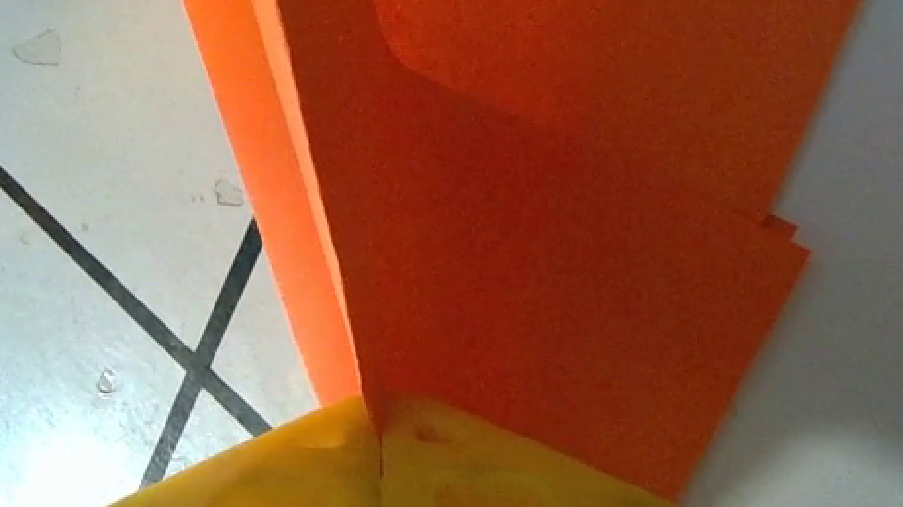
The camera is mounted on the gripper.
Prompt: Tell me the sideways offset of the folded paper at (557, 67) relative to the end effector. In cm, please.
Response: right by 2.2

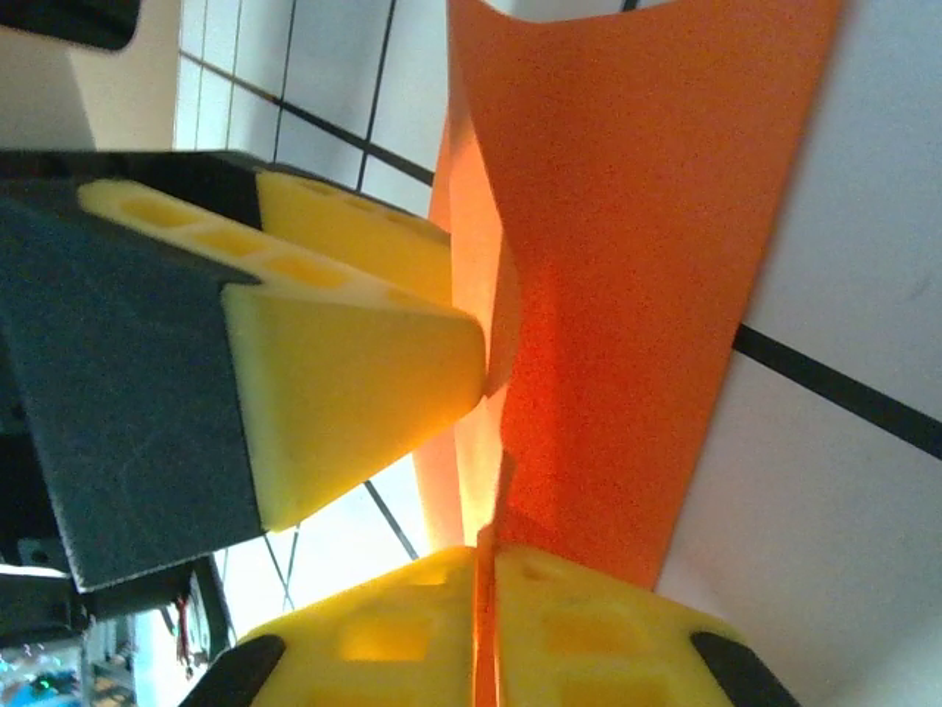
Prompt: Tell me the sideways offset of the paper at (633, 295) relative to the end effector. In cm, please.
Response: right by 2.7

